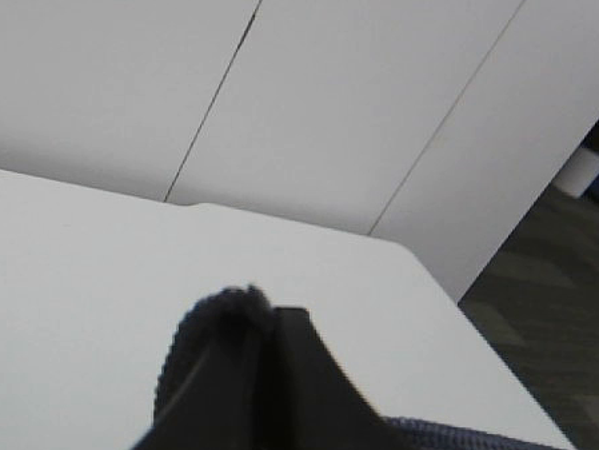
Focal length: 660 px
Is it the case that the surface at (163, 31) is closer to the camera than the towel at (216, 317)? Return a boolean.
false
If I'm looking through this camera, how far away is the surface at (562, 100), in millimetres? A rough figure will do.
1187
How much distance separates the camera from the surface at (558, 2), in millimetres? A rough figure will do.
1018
From where this photo was taken, how far away is the surface at (496, 293), in millimetres? A rough figure will do.
3157
